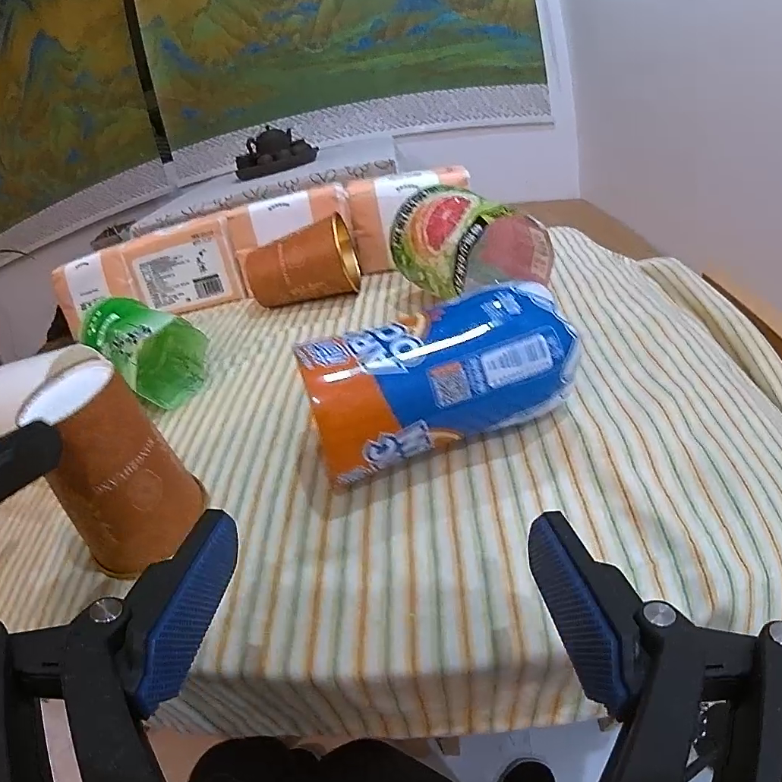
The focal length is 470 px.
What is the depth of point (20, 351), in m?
2.004
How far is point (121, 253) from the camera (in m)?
0.400
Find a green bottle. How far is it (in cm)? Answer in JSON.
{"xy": [157, 349], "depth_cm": 27.4}
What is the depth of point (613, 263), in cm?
36.7
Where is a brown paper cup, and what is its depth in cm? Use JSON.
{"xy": [313, 263], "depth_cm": 35.8}
